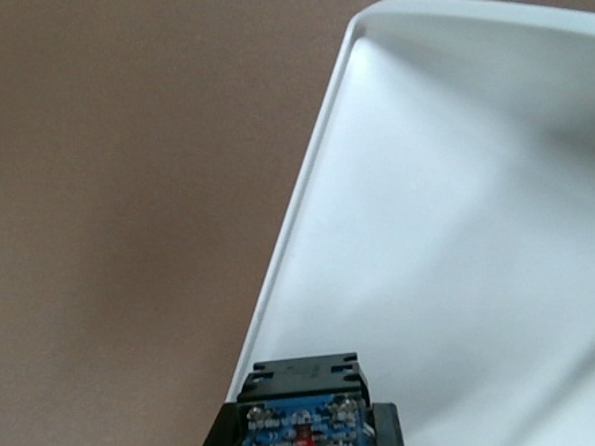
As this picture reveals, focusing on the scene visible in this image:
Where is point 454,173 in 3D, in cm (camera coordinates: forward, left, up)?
(19.2, -5.9, 1.9)

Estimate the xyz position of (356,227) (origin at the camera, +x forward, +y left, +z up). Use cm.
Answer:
(19.4, -2.2, -0.2)

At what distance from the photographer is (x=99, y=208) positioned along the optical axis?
257 millimetres

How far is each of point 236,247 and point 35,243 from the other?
0.099 m

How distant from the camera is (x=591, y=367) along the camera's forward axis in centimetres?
19.6

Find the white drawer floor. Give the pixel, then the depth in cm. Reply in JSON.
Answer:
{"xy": [556, 293], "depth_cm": 19.6}

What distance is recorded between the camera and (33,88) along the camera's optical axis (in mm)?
256

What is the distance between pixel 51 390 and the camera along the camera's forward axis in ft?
0.885

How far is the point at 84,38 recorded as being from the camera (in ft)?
0.824

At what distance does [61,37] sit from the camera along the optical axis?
0.252 m

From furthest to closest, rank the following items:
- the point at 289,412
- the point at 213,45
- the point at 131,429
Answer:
1. the point at 131,429
2. the point at 213,45
3. the point at 289,412

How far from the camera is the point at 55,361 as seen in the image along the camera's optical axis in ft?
0.878

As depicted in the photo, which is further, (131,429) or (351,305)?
(131,429)

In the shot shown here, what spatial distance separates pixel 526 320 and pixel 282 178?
0.123m

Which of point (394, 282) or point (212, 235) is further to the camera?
point (212, 235)

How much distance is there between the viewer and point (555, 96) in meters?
0.169

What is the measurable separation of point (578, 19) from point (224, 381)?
0.706ft

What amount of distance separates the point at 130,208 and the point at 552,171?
187mm
